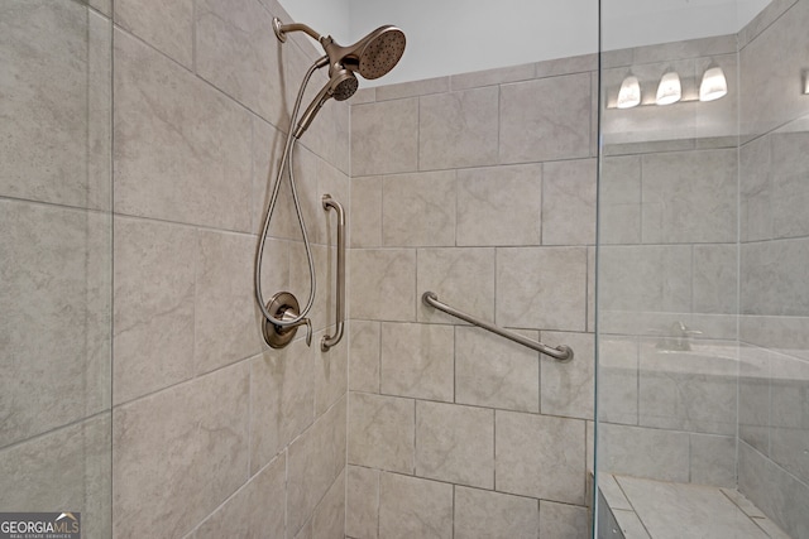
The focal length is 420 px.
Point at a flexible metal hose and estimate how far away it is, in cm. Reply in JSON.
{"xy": [271, 208], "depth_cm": 111.3}
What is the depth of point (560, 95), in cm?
150.6
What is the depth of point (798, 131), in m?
0.833
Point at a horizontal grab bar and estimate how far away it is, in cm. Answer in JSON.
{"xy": [498, 330], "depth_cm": 152.2}
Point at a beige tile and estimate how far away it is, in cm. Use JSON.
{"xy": [177, 143], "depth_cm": 88.9}
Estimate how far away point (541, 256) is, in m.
1.516
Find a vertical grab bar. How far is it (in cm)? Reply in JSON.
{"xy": [340, 274], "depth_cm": 149.0}
